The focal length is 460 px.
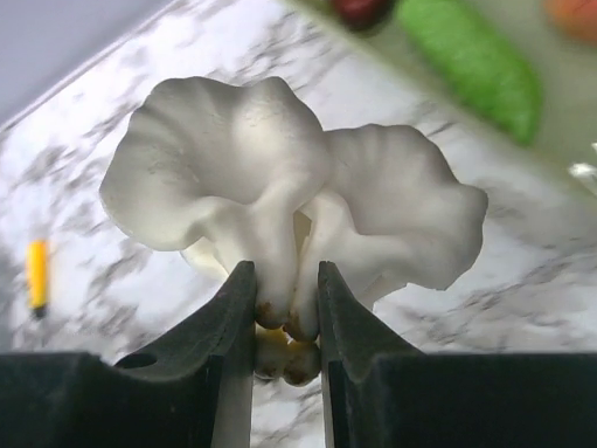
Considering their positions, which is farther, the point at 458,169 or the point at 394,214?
the point at 458,169

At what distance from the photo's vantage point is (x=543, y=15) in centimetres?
28.7

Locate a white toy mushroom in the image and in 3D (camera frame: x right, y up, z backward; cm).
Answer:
(272,184), at (-0.8, 1.3, -15.1)

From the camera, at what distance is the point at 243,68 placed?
0.420 meters

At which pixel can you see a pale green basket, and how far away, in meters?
(588, 149), 0.279 meters

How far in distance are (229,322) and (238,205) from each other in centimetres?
5.8

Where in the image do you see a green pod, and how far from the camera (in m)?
[471, 61], 0.277 m

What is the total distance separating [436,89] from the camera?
324 mm

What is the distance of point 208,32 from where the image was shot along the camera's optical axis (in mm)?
442

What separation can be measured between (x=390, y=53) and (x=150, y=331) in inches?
14.56

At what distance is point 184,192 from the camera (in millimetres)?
152

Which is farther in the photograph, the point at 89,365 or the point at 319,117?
the point at 319,117

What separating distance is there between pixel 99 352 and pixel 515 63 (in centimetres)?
51.9

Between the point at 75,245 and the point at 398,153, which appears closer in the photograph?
the point at 398,153

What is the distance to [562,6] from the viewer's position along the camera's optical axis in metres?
0.247

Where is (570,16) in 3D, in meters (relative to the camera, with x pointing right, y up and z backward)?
(0.153, 0.116, -0.247)

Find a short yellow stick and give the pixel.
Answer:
[37,275]

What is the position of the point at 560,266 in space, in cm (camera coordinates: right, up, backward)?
(16.9, -2.7, -29.1)

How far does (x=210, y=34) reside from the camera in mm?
440

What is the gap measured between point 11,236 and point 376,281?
64.5cm

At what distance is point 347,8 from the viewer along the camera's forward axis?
320mm
